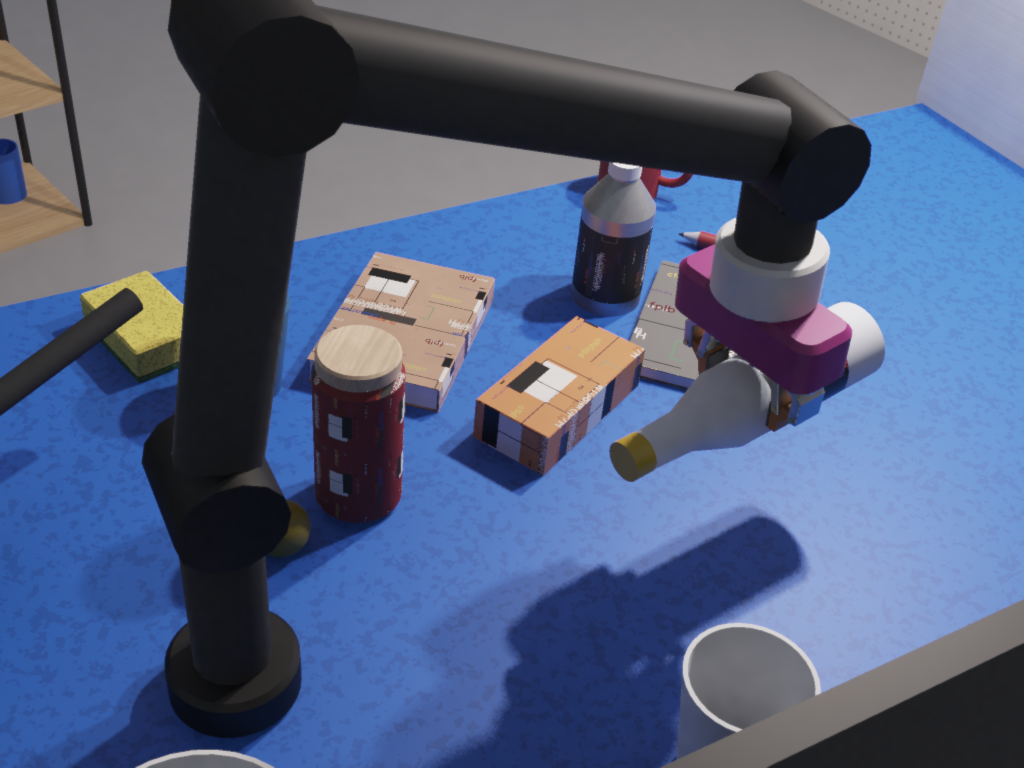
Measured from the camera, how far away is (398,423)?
916mm

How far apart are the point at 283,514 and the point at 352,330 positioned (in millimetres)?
230

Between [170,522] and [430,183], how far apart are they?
6.329ft

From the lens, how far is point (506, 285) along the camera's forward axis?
1.220 meters

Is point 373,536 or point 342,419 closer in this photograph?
point 342,419

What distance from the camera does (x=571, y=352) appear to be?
107.7 centimetres

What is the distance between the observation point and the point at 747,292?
0.802 m

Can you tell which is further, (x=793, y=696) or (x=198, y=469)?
(x=793, y=696)

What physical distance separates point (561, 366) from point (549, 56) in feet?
1.464

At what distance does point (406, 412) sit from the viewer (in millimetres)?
1066

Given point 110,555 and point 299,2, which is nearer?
point 299,2

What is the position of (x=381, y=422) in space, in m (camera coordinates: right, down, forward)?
(-0.094, 0.028, 0.897)

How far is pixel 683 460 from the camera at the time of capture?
3.434 feet

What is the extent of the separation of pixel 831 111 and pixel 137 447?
60.0 cm

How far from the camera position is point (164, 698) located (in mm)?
829

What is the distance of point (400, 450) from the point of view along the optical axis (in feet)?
3.083

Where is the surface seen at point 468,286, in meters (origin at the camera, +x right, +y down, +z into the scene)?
(-0.041, -0.091, 1.169)

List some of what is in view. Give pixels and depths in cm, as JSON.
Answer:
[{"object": "sponge", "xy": [147, 331], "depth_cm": 106.7}, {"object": "bottle", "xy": [613, 243], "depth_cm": 114.0}]
